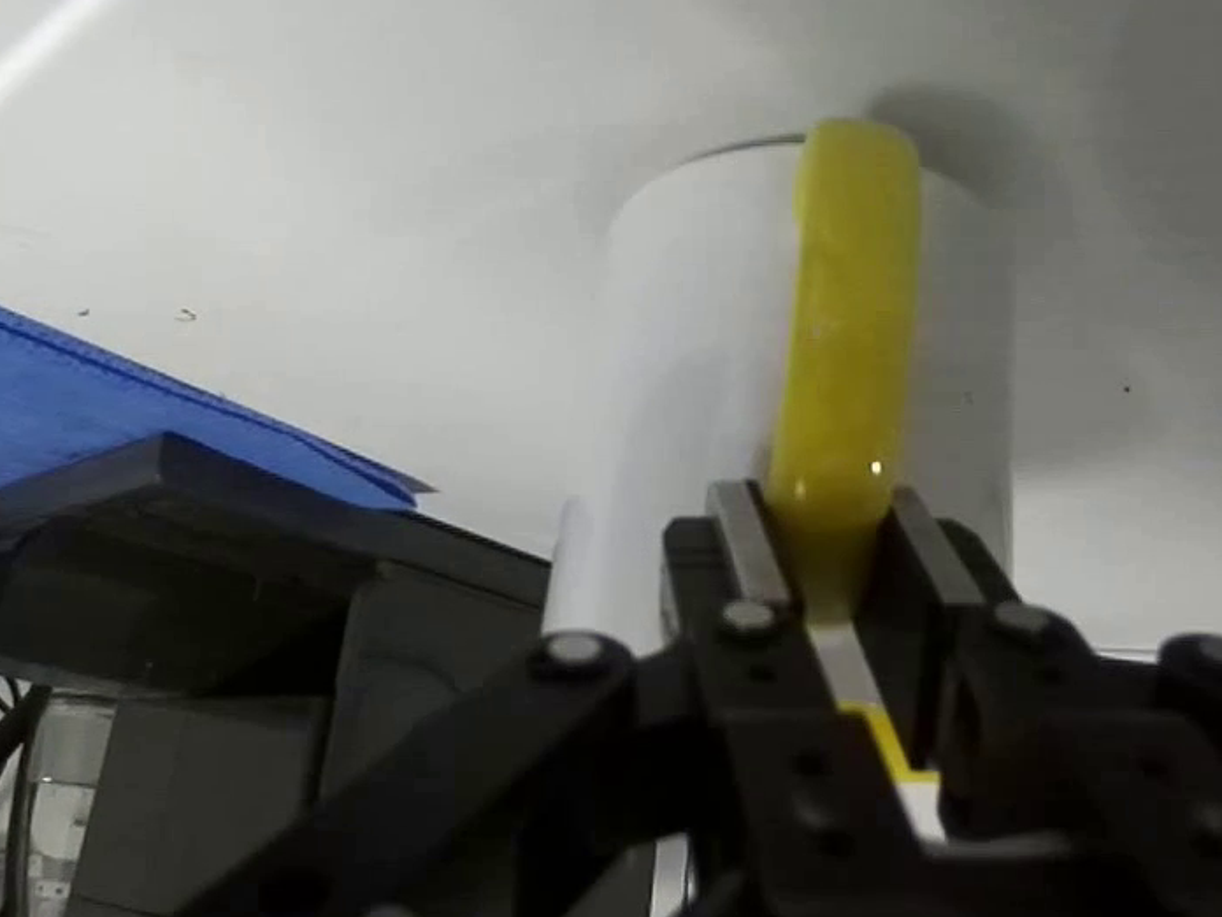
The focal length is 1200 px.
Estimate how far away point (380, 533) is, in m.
0.464
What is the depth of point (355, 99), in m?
0.223
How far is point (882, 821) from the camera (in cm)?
8.9
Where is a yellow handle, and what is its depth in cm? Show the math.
Location: (850, 299)
Endpoints: (818, 621), (868, 123)
Apparent size = √((868 − 818)² + (621 − 123)²) = 501 px
True size ≈ 7.2 cm
Depth = focal length × true size / apparent size = 1200 × 7.2 / 501 = 17.2 cm
